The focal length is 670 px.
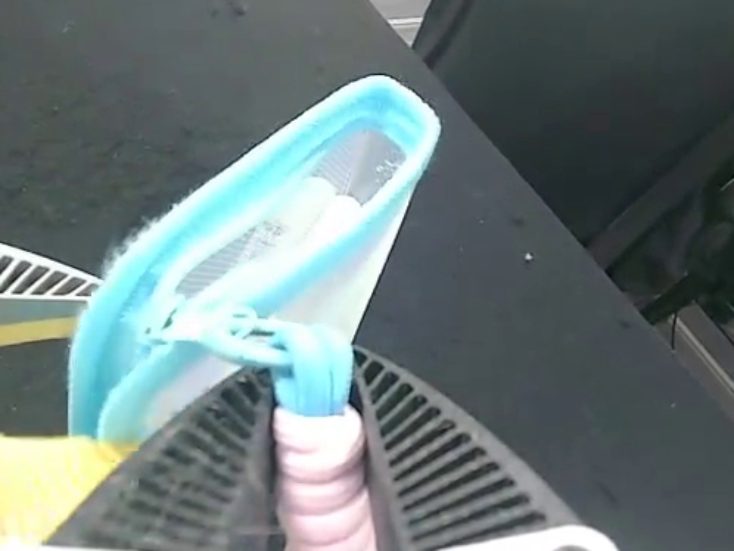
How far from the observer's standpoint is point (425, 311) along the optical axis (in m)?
0.413

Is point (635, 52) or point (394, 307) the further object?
point (635, 52)

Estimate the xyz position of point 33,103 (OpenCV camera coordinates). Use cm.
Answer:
(-20.2, -10.4, 40.1)

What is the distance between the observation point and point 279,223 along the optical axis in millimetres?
151

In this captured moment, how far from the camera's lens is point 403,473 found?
95 mm

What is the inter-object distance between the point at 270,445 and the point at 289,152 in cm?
6.7

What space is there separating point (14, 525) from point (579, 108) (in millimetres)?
721

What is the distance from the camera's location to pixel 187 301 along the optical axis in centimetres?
13.6

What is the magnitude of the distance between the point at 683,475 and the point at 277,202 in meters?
0.361

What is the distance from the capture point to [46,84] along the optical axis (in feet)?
1.350

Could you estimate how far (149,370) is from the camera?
132mm

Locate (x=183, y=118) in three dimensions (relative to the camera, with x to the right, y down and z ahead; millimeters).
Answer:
(-120, -103, 433)

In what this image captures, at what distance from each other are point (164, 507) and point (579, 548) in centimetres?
5.1

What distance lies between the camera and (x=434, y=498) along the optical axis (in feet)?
0.296

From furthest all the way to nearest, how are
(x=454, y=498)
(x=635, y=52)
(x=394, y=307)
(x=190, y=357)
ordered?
1. (x=635, y=52)
2. (x=394, y=307)
3. (x=190, y=357)
4. (x=454, y=498)

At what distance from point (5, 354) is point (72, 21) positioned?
247 mm

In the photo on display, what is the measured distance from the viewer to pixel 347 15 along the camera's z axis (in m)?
0.553

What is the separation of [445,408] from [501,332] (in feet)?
1.066

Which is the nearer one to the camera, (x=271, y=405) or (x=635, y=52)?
(x=271, y=405)

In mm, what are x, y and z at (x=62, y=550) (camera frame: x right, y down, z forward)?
(-34, 31, 77)

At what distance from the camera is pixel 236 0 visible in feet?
1.689

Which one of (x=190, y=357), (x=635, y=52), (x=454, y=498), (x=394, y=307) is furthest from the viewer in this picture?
(x=635, y=52)

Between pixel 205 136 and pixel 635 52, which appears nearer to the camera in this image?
pixel 205 136
